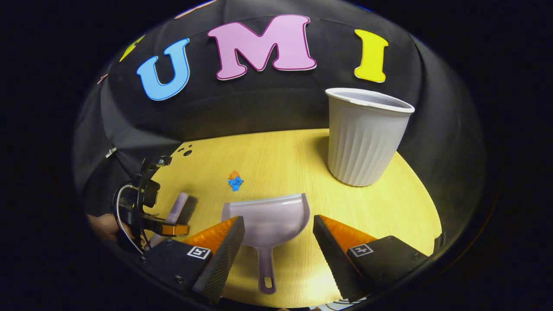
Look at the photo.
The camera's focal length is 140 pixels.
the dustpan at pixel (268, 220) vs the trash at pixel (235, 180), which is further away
The trash.
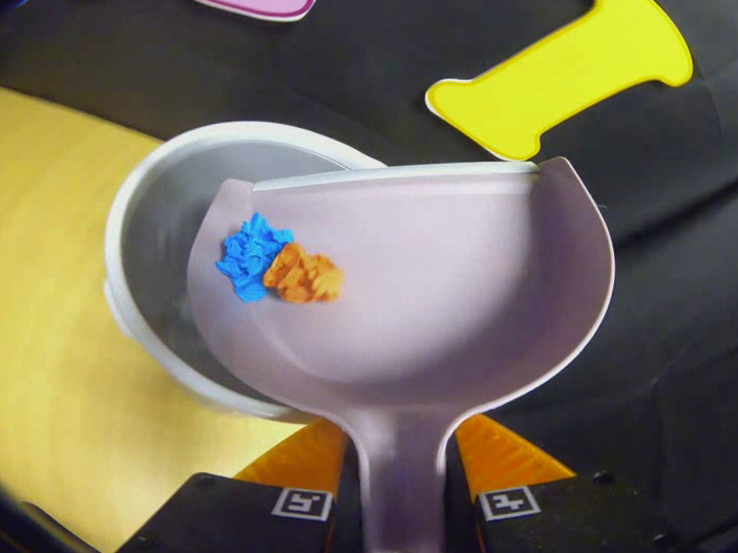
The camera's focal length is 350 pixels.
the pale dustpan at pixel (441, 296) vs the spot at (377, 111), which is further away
The spot at (377, 111).
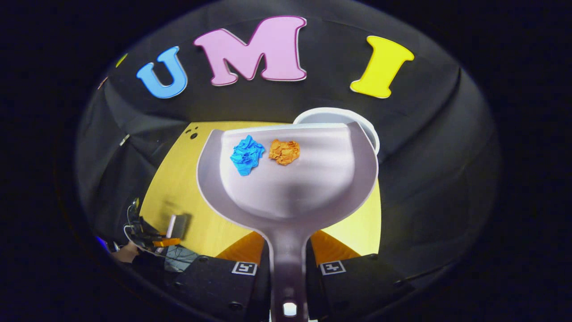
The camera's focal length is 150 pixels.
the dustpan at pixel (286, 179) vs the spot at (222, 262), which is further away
The dustpan at pixel (286, 179).
